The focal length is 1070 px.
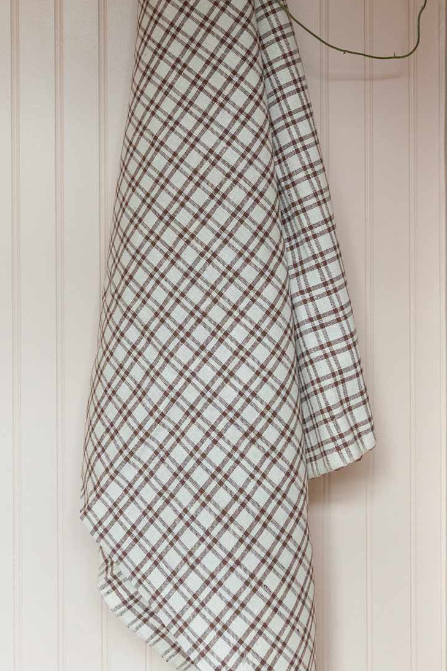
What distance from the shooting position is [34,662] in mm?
1152

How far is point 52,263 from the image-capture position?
3.72 ft

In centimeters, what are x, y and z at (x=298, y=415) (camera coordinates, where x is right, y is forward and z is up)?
(7, 108, -8)

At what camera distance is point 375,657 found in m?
1.19

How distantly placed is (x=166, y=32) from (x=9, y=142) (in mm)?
210

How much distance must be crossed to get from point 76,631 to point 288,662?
0.76 feet

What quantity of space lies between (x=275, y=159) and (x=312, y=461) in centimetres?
31

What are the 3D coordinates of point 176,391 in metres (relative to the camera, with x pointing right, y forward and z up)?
(-0.05, 1.05, -0.05)

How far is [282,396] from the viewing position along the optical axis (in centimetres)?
106

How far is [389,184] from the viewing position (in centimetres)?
117

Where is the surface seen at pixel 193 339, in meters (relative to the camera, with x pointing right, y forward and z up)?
(-0.03, 1.04, 0.00)

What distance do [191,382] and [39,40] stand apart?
0.40 metres

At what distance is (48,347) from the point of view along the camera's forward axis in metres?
1.14

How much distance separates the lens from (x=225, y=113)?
1.04m

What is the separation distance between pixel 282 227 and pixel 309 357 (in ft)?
0.44

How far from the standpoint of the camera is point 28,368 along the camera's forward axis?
1137 millimetres

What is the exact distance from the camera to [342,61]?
1154 mm

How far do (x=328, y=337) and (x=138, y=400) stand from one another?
0.20 m
